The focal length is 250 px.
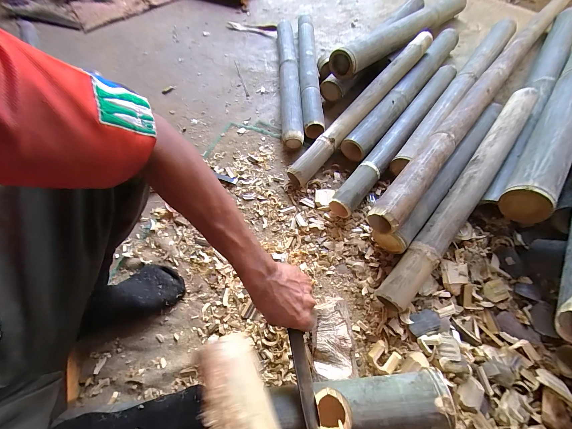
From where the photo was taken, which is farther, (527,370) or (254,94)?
(254,94)

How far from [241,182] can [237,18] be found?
2.814 ft

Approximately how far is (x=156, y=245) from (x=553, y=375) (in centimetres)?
82.1

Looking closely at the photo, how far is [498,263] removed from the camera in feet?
1.739

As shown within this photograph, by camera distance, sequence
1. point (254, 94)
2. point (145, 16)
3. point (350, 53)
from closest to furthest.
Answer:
point (350, 53), point (254, 94), point (145, 16)

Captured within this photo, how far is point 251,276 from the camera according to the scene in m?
0.359

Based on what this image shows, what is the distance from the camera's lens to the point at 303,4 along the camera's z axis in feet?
3.704

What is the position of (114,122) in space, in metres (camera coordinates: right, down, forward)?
(-0.163, -0.087, 0.234)

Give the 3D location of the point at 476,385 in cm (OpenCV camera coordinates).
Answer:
(32.8, 29.6, 42.7)

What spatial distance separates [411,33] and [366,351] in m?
0.924

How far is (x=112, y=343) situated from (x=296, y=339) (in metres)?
0.396

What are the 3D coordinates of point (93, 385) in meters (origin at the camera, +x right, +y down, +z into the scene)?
(-0.368, 0.327, 0.471)

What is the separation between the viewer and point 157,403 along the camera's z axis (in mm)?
364

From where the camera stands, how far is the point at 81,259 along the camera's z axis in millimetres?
361

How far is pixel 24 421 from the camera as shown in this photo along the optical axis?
0.269 metres

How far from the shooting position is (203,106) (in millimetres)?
841

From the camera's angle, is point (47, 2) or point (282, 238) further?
point (47, 2)

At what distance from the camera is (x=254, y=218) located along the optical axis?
62.6cm

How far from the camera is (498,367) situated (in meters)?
0.435

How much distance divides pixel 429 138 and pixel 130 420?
30.12 inches

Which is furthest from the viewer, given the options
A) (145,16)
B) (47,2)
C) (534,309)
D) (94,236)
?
(47,2)

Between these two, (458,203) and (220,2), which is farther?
(220,2)

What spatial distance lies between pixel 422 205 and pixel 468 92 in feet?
1.291
